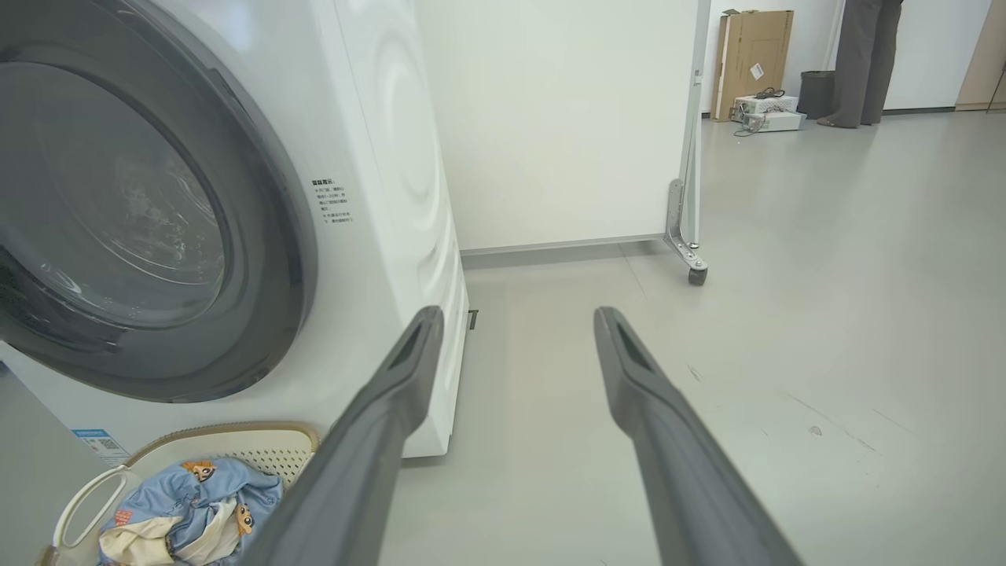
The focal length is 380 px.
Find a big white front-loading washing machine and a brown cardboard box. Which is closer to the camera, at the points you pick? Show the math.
Big white front-loading washing machine: pixel (229, 242), depth ≈ 38.4 cm
Brown cardboard box: pixel (752, 30), depth ≈ 225.6 cm
Depths: 38.4 < 225.6
Answer: big white front-loading washing machine
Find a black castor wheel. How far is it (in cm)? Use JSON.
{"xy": [696, 276], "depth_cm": 94.7}
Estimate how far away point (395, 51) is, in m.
0.515
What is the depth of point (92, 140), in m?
0.371
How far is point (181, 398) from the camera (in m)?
0.471
